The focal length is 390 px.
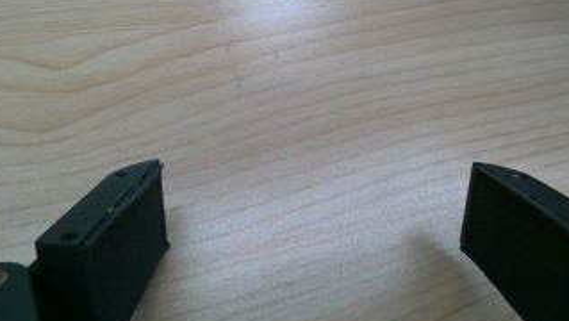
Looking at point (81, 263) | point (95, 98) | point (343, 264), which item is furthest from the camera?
point (95, 98)

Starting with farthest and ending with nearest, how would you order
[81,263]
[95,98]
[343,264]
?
1. [95,98]
2. [343,264]
3. [81,263]

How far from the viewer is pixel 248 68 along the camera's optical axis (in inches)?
5.27

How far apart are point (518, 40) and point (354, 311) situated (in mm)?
124

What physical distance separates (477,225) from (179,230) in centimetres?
7.3

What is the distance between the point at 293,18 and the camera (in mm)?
148

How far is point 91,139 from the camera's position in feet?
0.38

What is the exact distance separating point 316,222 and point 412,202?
2.9 centimetres

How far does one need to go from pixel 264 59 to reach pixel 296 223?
0.200 feet

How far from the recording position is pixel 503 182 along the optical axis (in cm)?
7.5

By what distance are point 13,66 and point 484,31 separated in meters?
0.17

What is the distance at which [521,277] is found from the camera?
69 millimetres

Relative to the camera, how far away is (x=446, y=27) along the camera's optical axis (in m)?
0.15

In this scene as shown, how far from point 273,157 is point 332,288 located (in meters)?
0.04

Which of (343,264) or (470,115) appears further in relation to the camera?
(470,115)

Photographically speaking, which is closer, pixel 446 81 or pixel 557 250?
pixel 557 250

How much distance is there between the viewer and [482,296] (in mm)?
101

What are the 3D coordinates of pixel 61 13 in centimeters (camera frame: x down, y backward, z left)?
(-5.4, -14.1, 8.2)

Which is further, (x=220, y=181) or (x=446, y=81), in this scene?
(x=446, y=81)

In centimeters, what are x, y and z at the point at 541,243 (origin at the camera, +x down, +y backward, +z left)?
(1.4, -6.4, -4.3)

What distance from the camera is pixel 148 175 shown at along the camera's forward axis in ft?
0.28

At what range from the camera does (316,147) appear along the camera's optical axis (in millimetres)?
120

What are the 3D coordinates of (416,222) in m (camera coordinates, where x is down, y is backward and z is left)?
(0.018, -0.111, -0.038)
